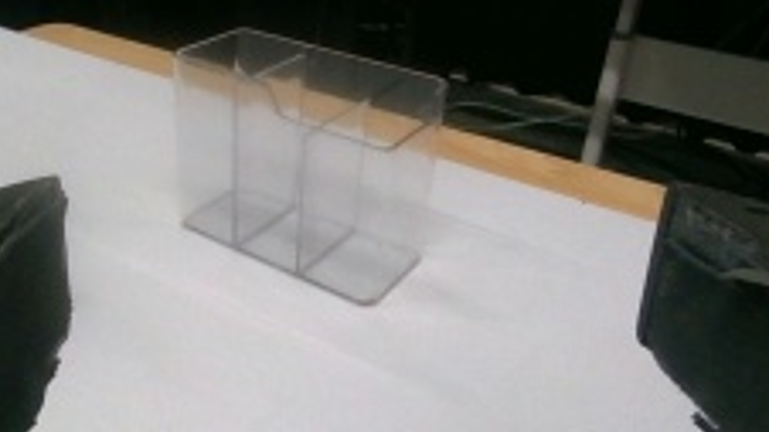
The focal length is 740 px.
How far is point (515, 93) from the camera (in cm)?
217.5
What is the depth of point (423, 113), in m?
0.355
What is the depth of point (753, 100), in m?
1.497
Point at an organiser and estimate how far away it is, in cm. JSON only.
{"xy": [311, 158], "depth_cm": 34.1}
